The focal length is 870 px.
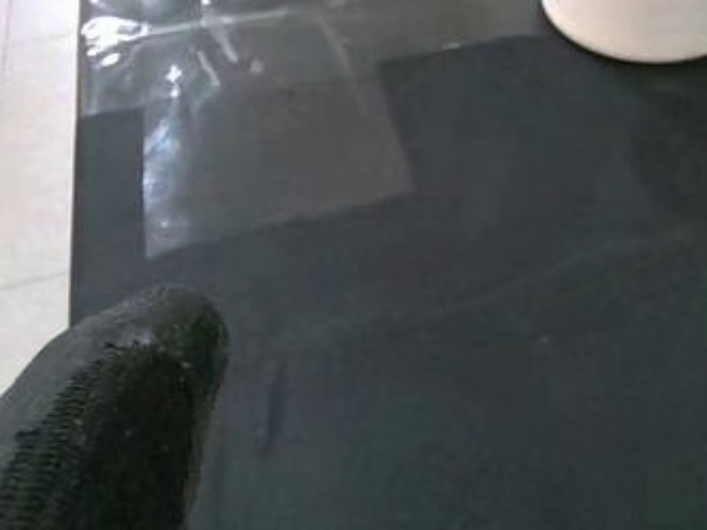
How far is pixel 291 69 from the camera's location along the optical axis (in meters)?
0.231

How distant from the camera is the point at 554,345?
176 mm

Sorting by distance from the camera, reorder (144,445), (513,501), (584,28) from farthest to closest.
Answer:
(584,28) > (513,501) > (144,445)

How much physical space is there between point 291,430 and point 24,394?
100 millimetres

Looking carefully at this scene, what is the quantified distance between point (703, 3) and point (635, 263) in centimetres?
6.7

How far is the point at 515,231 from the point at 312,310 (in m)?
0.048

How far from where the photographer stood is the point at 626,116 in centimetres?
20.6

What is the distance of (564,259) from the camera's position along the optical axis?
187 millimetres

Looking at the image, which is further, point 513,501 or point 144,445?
point 513,501

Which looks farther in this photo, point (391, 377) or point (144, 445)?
point (391, 377)

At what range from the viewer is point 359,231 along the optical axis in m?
0.199

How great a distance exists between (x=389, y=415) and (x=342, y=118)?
0.269 feet

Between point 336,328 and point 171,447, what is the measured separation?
101 millimetres

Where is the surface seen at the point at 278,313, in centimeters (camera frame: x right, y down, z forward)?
(-1.6, 1.0, 18.9)

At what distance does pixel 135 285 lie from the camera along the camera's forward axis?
196 millimetres

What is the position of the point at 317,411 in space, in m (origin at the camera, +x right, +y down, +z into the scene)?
(-0.007, 0.029, 0.174)

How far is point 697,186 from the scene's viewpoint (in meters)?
0.192

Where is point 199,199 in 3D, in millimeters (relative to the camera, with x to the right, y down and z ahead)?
(-36, -16, 210)

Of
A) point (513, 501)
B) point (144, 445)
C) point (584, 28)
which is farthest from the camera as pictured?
point (584, 28)

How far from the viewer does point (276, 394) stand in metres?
0.177

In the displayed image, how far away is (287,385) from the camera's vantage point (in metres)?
0.178

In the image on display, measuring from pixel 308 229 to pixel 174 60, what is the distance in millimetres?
72

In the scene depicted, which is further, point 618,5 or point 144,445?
point 618,5
